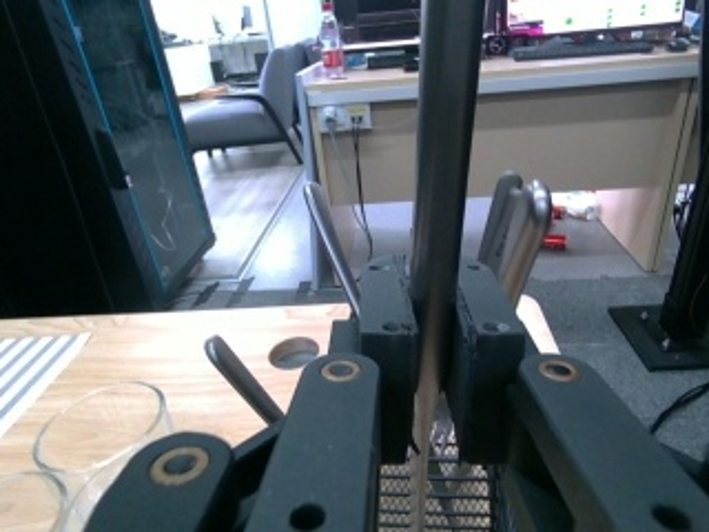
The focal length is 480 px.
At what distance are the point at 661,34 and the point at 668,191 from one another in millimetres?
551

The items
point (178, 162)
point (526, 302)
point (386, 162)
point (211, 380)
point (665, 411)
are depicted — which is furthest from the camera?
point (178, 162)

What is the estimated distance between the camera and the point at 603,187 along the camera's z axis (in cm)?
159.3

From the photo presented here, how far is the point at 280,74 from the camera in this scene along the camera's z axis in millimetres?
3275

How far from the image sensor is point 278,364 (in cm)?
46.5

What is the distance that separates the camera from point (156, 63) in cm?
180.0

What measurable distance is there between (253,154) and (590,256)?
2703 millimetres

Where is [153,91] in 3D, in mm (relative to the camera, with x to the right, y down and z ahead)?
(-724, -631, 1781)

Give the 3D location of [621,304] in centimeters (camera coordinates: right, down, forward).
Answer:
(88.8, 12.9, 154.6)

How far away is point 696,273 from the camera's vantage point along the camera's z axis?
123.1 centimetres

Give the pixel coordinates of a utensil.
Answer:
(437,165)

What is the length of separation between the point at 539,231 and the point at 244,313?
0.459 meters

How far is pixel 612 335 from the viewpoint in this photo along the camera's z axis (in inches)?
55.99

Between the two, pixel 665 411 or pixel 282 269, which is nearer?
pixel 665 411

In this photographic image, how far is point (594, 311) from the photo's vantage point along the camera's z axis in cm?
153.4

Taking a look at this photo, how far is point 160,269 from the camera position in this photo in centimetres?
177.4

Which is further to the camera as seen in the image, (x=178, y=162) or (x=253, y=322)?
(x=178, y=162)

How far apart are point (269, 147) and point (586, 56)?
9.100 ft
